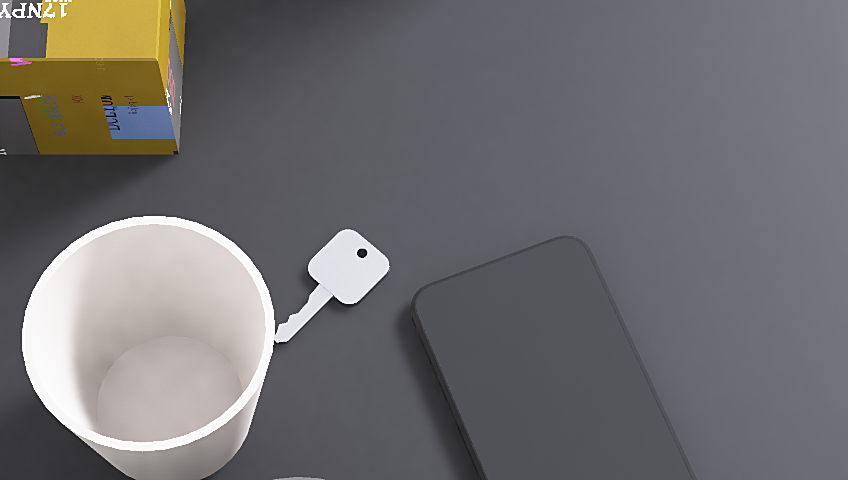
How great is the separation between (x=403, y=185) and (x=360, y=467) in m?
0.114

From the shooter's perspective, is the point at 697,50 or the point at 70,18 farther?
the point at 697,50

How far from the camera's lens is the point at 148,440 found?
87.7cm

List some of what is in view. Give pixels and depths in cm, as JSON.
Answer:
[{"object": "cup", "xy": [152, 345], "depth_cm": 89.1}]

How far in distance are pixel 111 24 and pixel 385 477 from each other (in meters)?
0.190

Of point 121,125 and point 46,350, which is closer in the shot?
point 46,350

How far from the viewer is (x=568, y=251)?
901 mm

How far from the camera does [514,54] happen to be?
944mm

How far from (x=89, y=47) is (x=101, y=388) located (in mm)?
125

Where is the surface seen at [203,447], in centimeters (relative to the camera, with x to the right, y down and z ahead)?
(-7.5, 7.0, 81.8)

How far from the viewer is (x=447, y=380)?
0.881 m

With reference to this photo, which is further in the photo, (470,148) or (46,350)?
(470,148)

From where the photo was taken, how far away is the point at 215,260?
33.04 inches

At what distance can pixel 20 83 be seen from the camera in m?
0.873

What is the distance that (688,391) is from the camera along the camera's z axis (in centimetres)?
88.7

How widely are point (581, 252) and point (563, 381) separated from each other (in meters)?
0.052

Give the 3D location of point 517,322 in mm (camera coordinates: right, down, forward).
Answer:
(34, 30, 890)

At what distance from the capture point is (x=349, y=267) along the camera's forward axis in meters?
0.904
